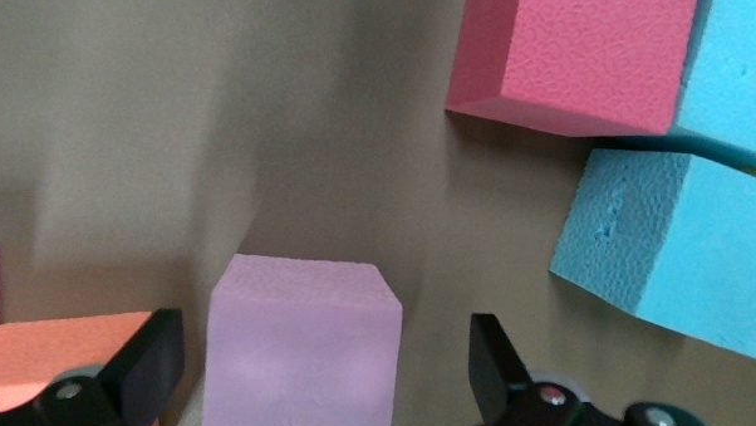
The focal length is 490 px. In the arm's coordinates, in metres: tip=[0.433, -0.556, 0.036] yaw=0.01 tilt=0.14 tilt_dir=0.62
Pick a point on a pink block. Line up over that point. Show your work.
Pink block: pixel (304, 356)
Where the gripper would land: (327, 339)
Error right in the picture ≈ -0.008 m
Error up in the picture ≈ 0.000 m
Picture right, in the arm's axes = (cos(yaw), sin(yaw)) = (cos(0.01), sin(0.01)) = (1.000, 0.010)
Picture up, in the arm's axes = (-sin(yaw), cos(yaw)) = (-0.010, 1.000)
Move = error right · picture right + error up · picture up = -0.008 · (1.000, 0.010) + 0.000 · (-0.010, 1.000) = (-0.008, 0.000) m
Target = tip + move = (0.433, -0.556) + (-0.008, 0.000) = (0.425, -0.556) m
Length of the move = √((-0.008)² + 0.000²) = 0.008 m
Lined up to begin with (within 0.02 m)? 0.008 < 0.02, so yes
